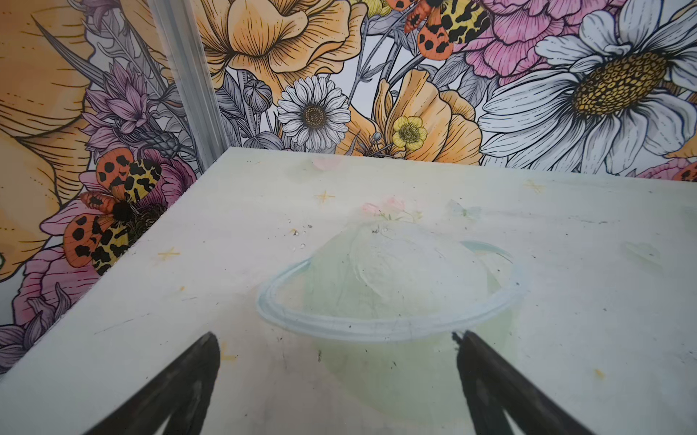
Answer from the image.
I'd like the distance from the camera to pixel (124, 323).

Along the camera's viewing axis, pixel (124, 323) is 0.211 m out.

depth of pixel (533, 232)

Looking through the camera, pixel (533, 232) is about 0.305 m away.

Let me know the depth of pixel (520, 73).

From where the picture was taken, pixel (520, 73) is about 0.356 m away.

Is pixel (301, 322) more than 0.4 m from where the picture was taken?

no

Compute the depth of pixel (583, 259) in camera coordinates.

The estimated depth of pixel (583, 259) from the camera is 0.274 m.

